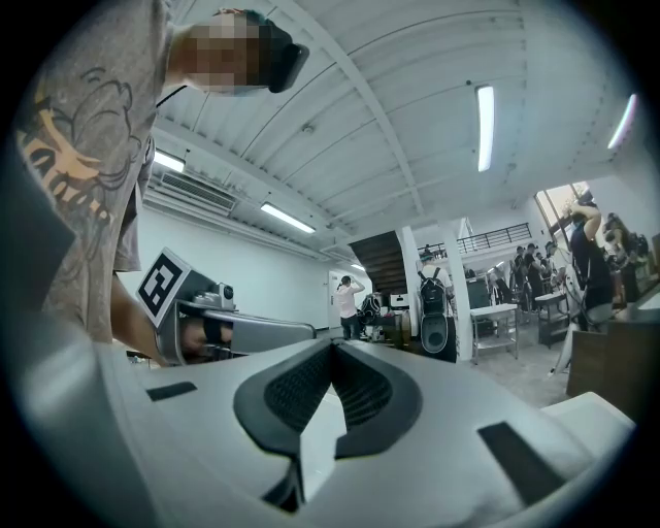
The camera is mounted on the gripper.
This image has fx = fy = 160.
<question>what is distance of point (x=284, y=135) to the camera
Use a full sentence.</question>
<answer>The estimated depth of point (x=284, y=135) from the camera is 1.45 m.</answer>
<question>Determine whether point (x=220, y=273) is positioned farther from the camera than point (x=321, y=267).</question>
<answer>no</answer>
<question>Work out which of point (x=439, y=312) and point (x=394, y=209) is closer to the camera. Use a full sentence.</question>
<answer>Checking point (x=439, y=312) against point (x=394, y=209), the one with less depth is point (x=439, y=312).</answer>
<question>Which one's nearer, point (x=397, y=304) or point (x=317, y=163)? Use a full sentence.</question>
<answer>Between point (x=397, y=304) and point (x=317, y=163), the one more in the foreground is point (x=317, y=163).</answer>
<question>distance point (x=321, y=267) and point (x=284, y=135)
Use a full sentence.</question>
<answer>Going straight from point (x=321, y=267) to point (x=284, y=135) covers 3.92 m.</answer>
